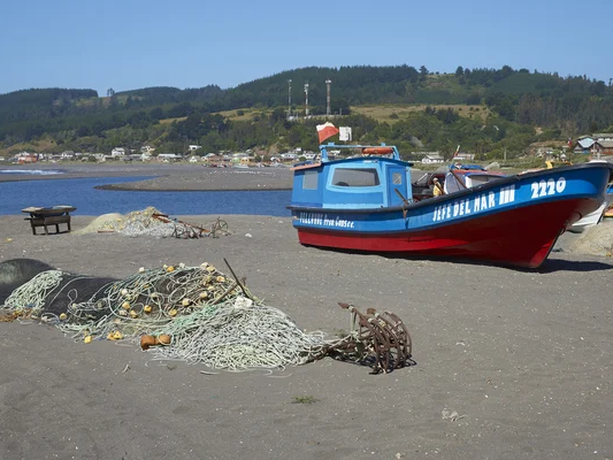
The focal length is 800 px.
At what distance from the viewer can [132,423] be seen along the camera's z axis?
6672 millimetres

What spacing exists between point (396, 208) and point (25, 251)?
7892 mm

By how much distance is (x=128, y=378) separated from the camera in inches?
311

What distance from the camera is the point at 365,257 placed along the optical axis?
1629 cm

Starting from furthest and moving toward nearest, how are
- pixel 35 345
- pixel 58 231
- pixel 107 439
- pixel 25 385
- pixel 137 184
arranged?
pixel 137 184, pixel 58 231, pixel 35 345, pixel 25 385, pixel 107 439

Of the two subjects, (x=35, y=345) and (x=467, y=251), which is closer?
(x=35, y=345)

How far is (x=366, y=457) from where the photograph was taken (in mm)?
5848

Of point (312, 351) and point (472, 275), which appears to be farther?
point (472, 275)

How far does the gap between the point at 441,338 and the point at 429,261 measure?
6296 mm

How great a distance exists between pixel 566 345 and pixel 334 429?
11.8 ft

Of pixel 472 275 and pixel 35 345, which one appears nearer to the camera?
pixel 35 345

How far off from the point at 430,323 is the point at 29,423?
4993 millimetres

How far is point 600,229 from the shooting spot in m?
17.8

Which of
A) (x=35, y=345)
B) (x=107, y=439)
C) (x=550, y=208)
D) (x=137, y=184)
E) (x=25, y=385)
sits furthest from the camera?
(x=137, y=184)

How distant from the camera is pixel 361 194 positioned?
16568mm

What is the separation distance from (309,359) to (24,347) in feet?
11.1

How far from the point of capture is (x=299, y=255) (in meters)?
16.3

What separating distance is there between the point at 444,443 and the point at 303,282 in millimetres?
6921

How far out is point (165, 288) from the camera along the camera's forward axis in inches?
394

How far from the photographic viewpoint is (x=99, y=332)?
9647 millimetres

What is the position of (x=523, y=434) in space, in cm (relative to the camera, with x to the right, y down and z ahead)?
(167, 157, 618)

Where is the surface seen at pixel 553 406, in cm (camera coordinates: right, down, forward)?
(209, 149, 679)

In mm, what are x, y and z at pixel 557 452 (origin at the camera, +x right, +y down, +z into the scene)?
(1823, 1618, 5836)
